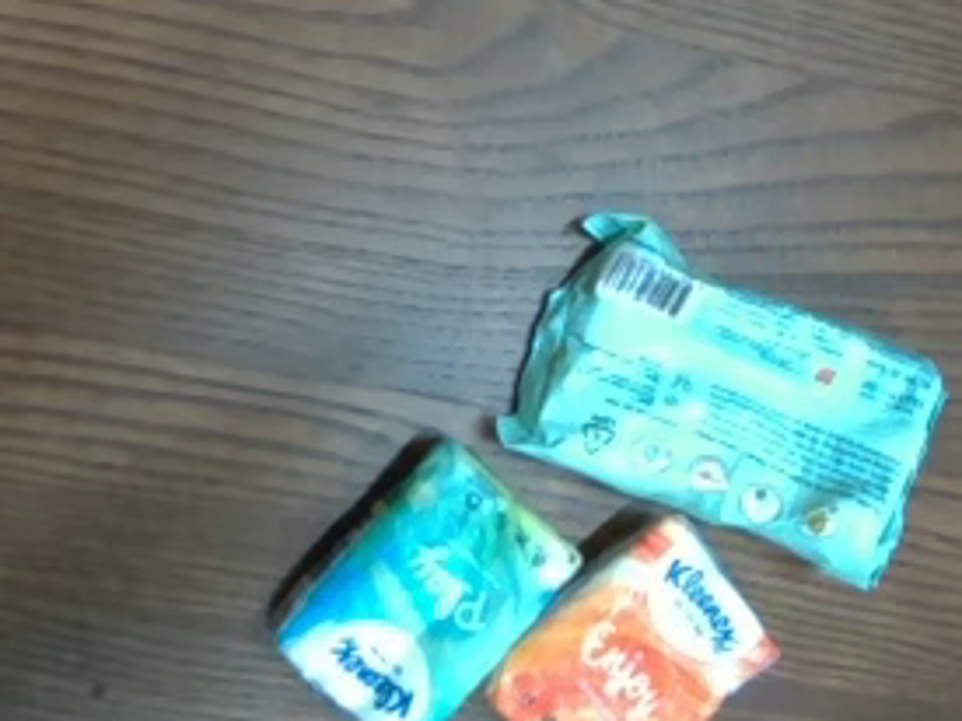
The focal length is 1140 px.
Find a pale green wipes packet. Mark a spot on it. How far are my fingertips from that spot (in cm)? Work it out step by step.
Where the fingertips would meet: pixel (440, 709), depth ≈ 9.5 cm
Pale green wipes packet: pixel (708, 397), depth ≈ 32.9 cm
Ahead = object depth - fingertip depth = 32.9 - 9.5 = 23.4 cm
Right of the fingertips ≈ 7.5 cm
Down from the fingertips ≈ -0.8 cm
Total distance = sqrt(ahead^2 + right^2 + down^2) = sqrt(23.4^2 + 7.5^2 + (-0.8)^2) = 24.6 cm
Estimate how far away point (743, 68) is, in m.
0.360
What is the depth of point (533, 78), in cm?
34.7
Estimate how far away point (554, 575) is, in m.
0.315
